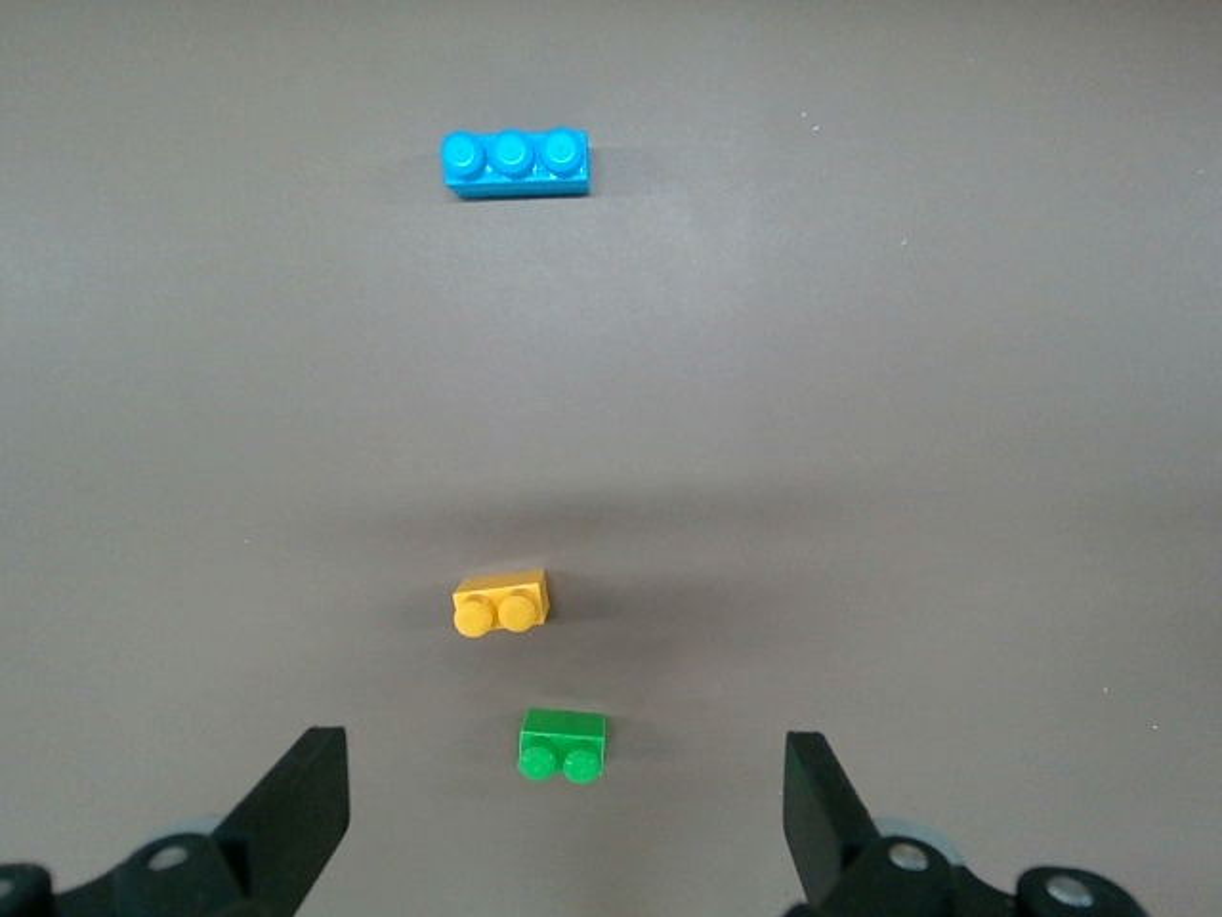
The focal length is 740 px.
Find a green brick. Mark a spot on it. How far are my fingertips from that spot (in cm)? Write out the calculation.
Where the fingertips would meet: pixel (570, 746), depth ≈ 16.4 cm
Green brick: pixel (558, 740), depth ≈ 54.0 cm
Forward = object depth − fingertip depth = 54.0 − 16.4 = 37.6 cm
Right of the fingertips ≈ -3.2 cm
Down from the fingertips ≈ 13.8 cm
Straight-line distance = √(forward² + right² + down²) = √(37.6² + (-3.2)² + 13.8²) = 40.2 cm
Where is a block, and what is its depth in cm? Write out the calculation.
Position in the image: (510, 163)
Edges: (444, 167), (587, 159)
Size in the image = √((587 − 444)² + (167 − 159)²) = 143 px
Real size ≈ 9.2 cm
Distance = focal length × real size ÷ size in the image = 740 × 9.2 ÷ 143 = 47.6 cm
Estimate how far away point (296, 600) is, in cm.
56.5
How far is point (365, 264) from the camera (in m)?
0.524
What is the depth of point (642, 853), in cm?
60.0
